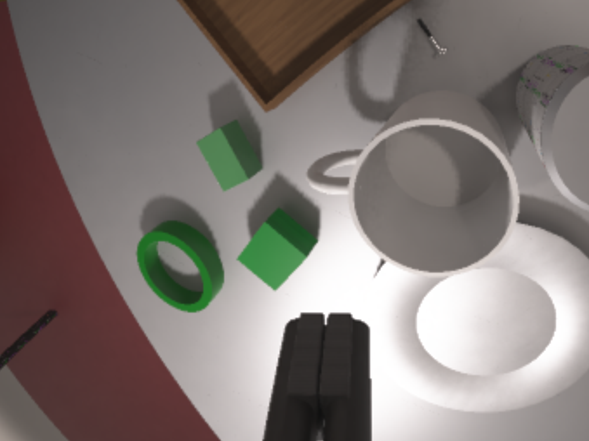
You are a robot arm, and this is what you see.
Along the camera's viewing axis, the bolt at (433, 39) is 9.3 inches out.
The real-world distance between the bolt at (433, 39) and the mug at (430, 186) is approximately 4.2 inches.
Measured from the camera, point (343, 56) is 10.7 inches away.
